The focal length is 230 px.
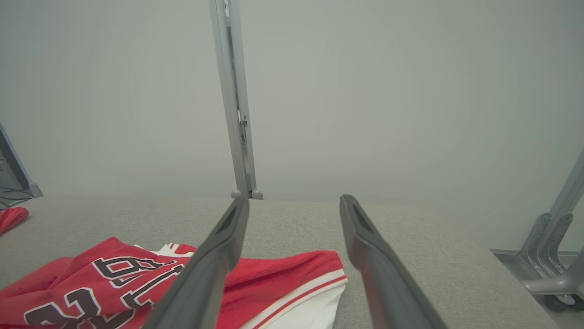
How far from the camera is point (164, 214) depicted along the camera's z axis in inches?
17.76

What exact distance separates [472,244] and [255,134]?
0.609m

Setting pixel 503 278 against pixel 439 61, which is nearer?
pixel 503 278

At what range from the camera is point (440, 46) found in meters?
0.547

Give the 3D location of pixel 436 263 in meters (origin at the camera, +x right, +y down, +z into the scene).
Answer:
(0.214, 0.118, 0.327)

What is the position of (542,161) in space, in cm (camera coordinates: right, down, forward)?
(72.0, -6.2, 61.2)

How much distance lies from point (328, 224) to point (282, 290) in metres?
0.188

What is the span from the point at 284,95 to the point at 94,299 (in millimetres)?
607

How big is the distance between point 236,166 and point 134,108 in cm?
37.9

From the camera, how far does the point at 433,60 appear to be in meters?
0.562

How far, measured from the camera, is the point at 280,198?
820 mm

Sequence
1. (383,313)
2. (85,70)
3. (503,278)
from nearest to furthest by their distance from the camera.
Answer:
(383,313)
(503,278)
(85,70)

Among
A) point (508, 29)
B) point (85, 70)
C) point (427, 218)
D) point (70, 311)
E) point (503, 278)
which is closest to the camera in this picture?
point (70, 311)

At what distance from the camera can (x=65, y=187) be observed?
944 mm

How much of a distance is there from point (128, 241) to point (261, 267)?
0.267m

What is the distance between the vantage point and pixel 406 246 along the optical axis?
1.183ft

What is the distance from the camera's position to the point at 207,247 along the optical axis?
77 mm

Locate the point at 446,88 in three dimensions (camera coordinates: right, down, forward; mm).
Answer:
(410, -248, 583)

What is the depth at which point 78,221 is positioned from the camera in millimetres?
433

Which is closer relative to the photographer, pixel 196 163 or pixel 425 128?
pixel 425 128

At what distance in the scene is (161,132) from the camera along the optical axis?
2.498 feet

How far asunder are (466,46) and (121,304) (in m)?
0.811

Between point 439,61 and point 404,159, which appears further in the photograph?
point 404,159
